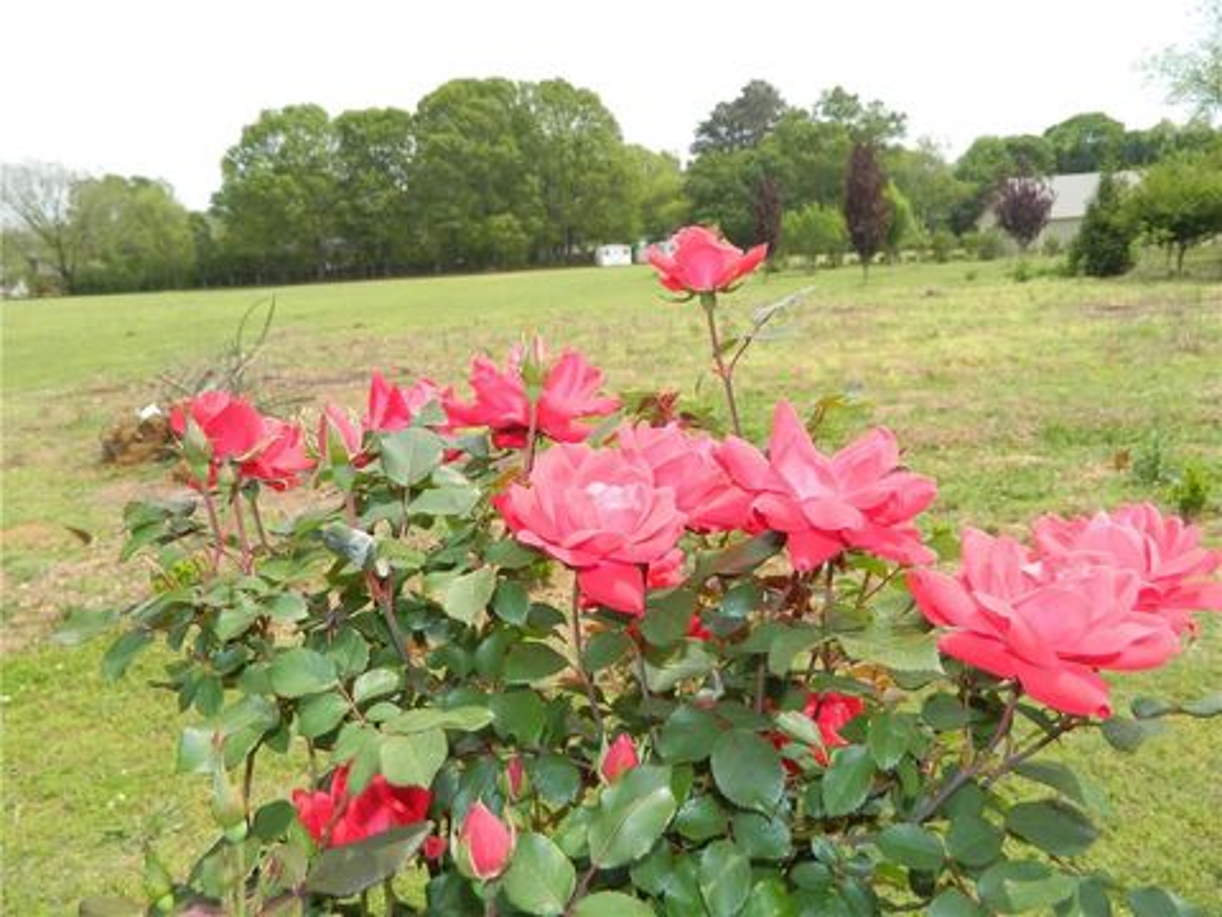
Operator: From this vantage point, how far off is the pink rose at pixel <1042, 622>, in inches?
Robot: The depth is 18.6 in.
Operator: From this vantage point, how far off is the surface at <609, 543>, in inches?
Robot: The depth is 18.7 in.
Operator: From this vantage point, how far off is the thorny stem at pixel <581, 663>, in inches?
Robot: The depth is 18.9 in.
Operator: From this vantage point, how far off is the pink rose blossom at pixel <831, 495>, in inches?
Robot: The depth is 18.8 in.
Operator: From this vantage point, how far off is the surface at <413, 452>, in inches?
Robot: The depth is 19.0 in.
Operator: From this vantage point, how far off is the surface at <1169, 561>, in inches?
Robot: The depth is 18.8 in.
